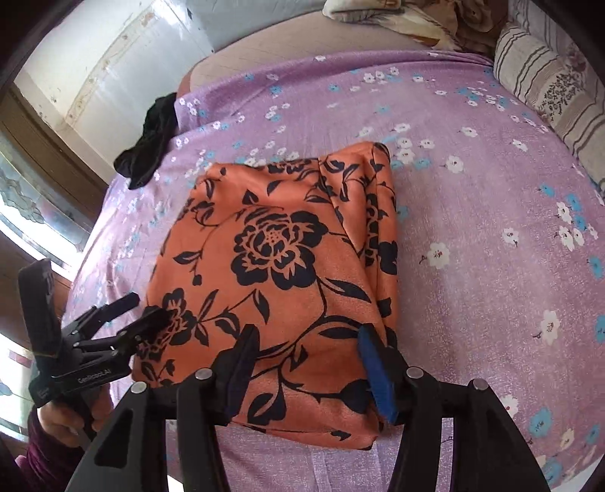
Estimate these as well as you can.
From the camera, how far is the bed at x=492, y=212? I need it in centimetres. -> Roughly 16.0 cm.
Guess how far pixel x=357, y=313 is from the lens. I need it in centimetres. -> It's 12.3 cm away.
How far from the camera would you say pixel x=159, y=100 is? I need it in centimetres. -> About 50.9 cm.
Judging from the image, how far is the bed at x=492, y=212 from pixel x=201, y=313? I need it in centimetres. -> Approximately 26.4 cm.
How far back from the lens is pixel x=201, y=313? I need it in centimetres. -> I'd estimate 16.0 cm.
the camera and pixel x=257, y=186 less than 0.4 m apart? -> Yep
